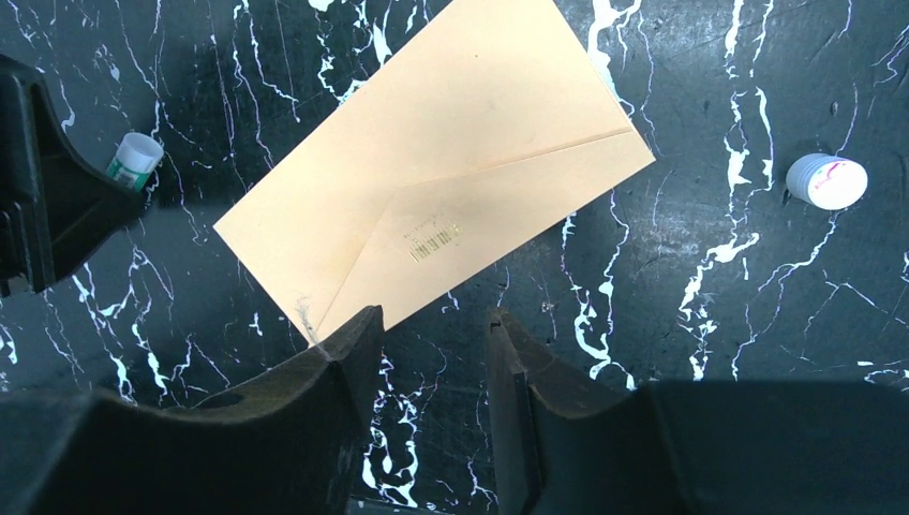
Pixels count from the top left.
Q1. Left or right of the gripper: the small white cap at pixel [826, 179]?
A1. The small white cap at pixel [826, 179]? right.

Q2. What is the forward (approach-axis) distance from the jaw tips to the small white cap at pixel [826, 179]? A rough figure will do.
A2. About 6 centimeters.

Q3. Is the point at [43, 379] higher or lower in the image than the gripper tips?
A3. The point at [43, 379] is lower in the image.

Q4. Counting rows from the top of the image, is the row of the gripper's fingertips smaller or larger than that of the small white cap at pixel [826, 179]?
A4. The row number is larger for the gripper's fingertips.

